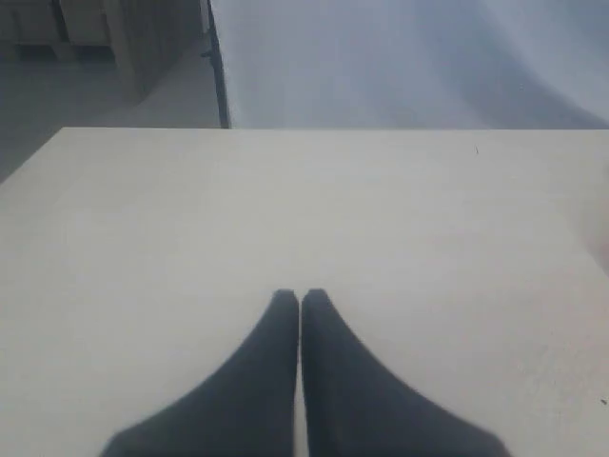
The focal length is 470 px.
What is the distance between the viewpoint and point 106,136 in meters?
0.658

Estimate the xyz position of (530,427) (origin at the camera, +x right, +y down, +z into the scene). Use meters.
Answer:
(0.138, 0.133, 0.287)

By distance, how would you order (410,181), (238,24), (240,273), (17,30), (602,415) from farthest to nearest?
(17,30)
(238,24)
(410,181)
(240,273)
(602,415)

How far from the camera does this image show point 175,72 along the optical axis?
320.3 cm

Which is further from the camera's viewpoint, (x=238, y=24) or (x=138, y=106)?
(x=138, y=106)

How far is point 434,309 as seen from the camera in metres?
0.370

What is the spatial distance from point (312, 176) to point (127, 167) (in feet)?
0.758

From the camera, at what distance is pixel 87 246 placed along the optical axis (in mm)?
448

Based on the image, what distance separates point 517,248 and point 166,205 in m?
0.355

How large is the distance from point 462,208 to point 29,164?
0.522 metres

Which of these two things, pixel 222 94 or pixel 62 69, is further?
pixel 62 69

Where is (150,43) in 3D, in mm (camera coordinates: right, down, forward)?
(-966, -1043, 3001)

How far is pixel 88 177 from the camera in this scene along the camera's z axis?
56.0 cm

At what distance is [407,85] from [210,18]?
0.350m

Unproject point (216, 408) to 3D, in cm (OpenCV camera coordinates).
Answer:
(-1.2, 2.8, 6.5)

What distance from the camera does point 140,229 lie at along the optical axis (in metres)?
0.470

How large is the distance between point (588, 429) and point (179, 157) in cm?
49.9

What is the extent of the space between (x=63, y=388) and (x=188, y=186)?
0.268 meters

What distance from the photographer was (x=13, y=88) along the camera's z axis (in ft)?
9.705

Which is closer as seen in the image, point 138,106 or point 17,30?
point 138,106

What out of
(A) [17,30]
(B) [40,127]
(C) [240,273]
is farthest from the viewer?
(A) [17,30]

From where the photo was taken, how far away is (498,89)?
0.809m

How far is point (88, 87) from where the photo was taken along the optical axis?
9.624ft
